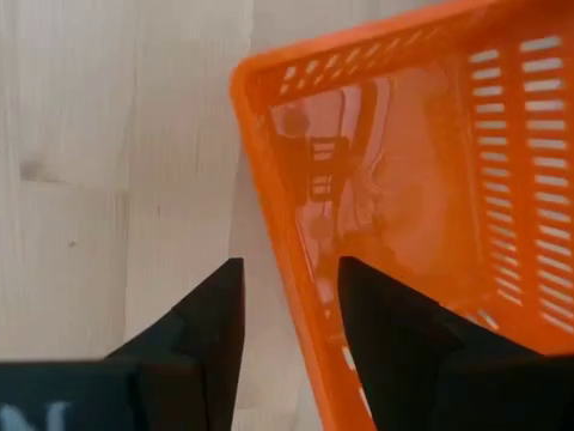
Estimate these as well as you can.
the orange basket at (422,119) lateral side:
Right
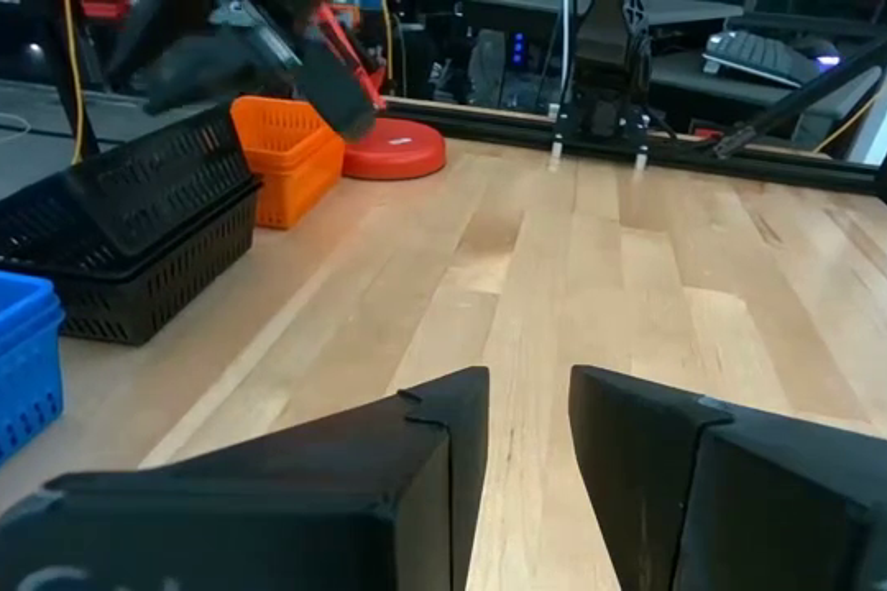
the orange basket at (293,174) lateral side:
Left
